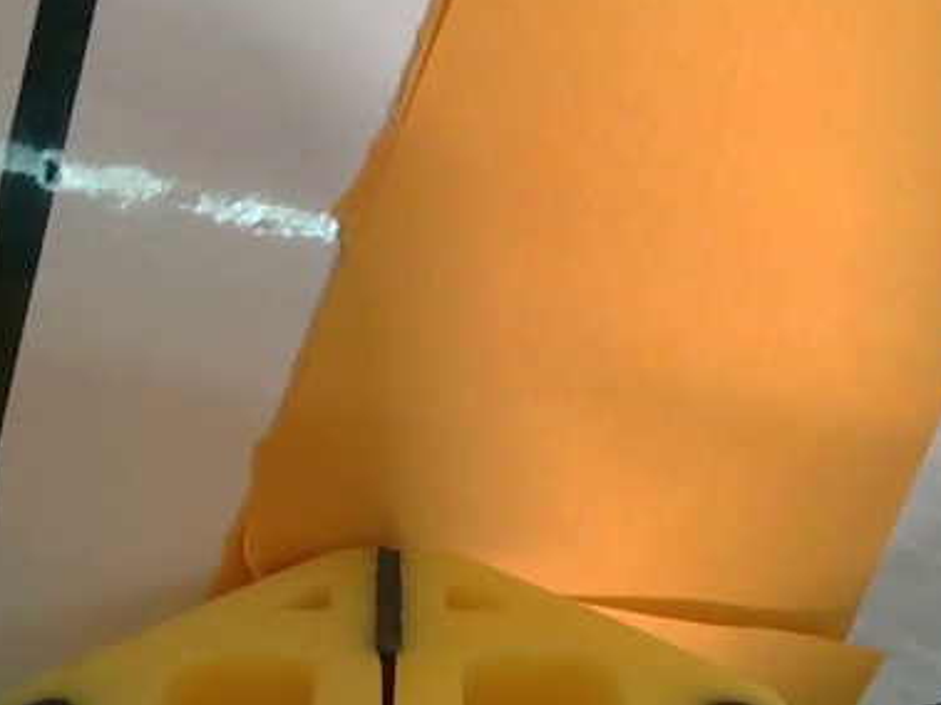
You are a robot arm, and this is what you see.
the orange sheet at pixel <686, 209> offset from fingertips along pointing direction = 2.7 centimeters
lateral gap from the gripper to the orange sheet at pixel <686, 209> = 3.2 centimeters right
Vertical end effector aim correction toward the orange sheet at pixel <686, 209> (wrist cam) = up
